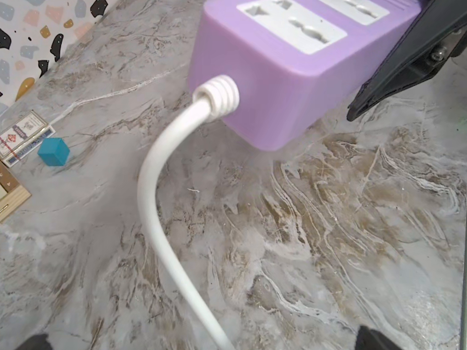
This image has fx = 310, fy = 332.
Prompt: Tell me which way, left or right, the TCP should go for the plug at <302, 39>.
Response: right

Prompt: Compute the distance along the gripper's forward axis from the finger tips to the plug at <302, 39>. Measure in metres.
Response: 0.056 m

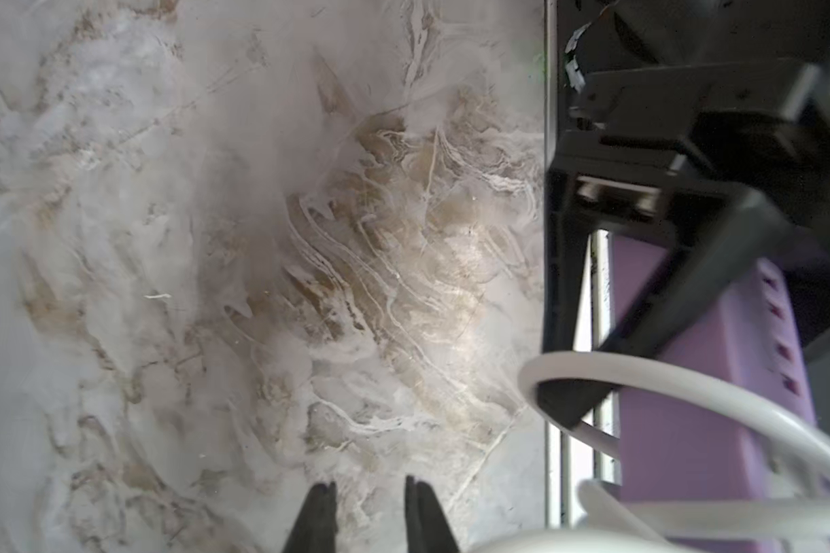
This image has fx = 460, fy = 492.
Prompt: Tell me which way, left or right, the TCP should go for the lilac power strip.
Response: right

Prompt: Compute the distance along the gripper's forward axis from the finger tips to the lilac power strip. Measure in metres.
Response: 0.018 m

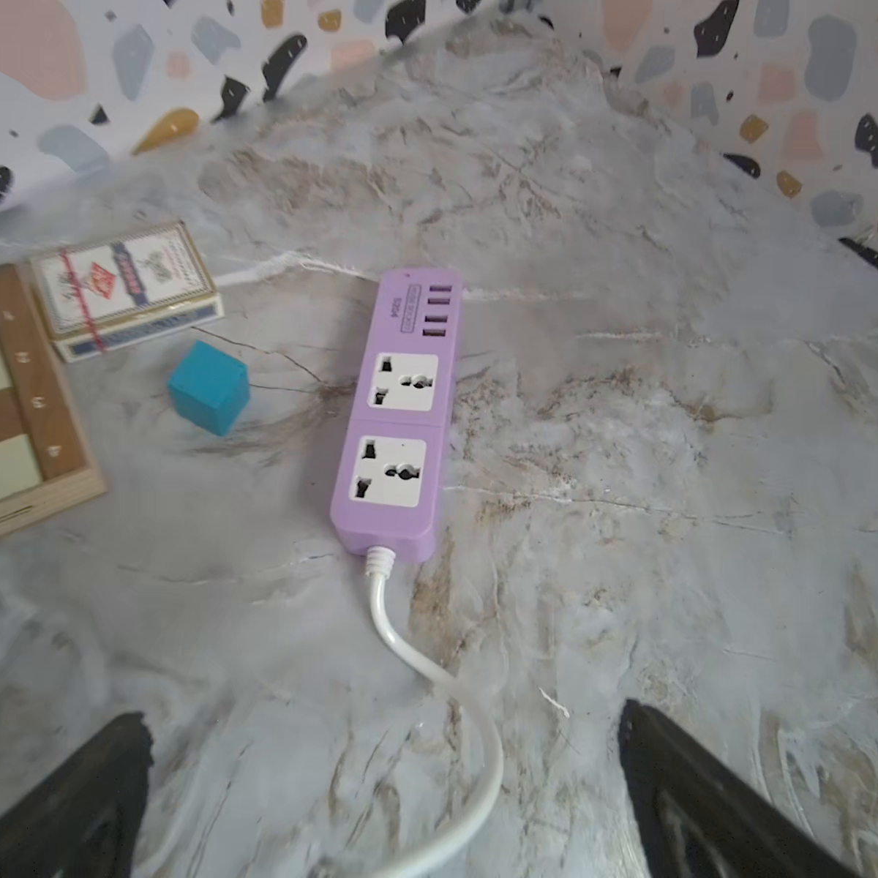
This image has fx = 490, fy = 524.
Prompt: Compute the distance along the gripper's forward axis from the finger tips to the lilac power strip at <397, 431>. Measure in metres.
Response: 0.163 m

